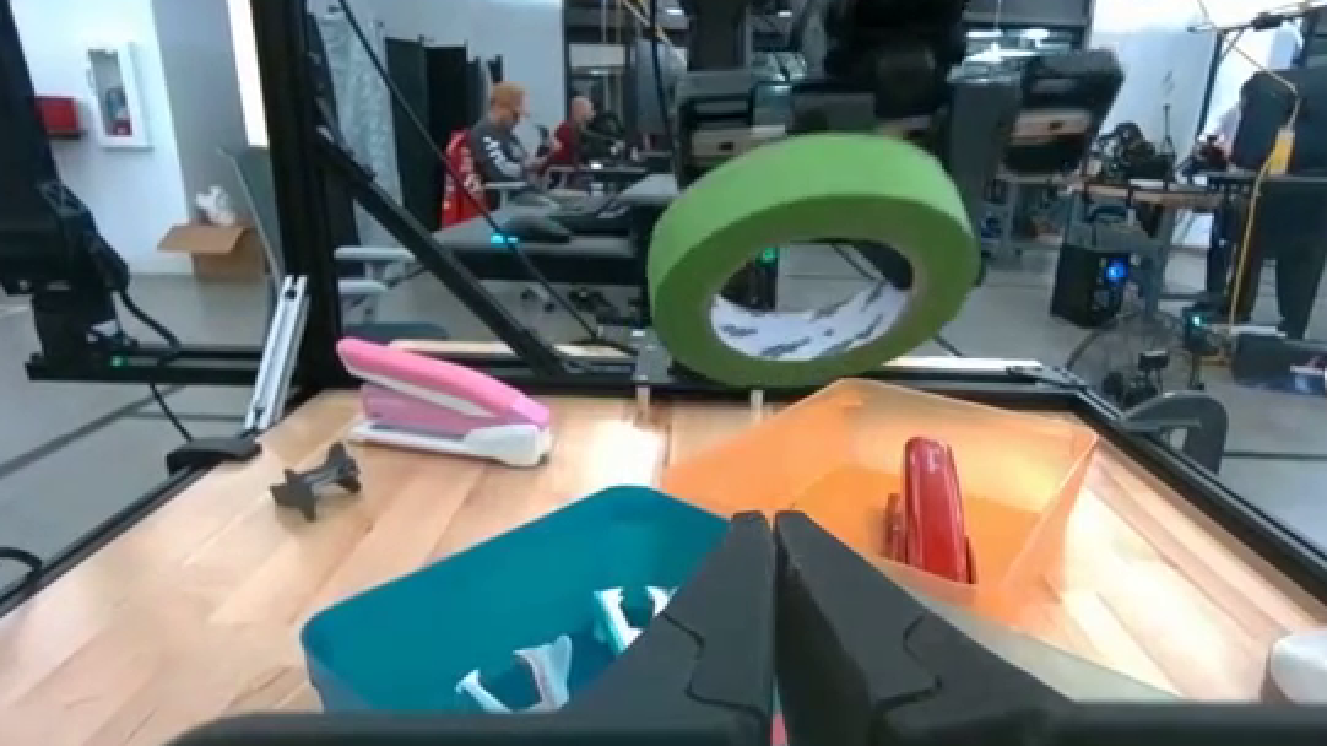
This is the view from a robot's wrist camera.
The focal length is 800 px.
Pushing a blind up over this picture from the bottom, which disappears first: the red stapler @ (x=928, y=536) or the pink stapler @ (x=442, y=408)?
The red stapler.
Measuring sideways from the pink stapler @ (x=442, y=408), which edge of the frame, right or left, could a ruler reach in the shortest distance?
Left.
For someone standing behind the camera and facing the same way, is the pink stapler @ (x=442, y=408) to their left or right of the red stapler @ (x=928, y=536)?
Left.
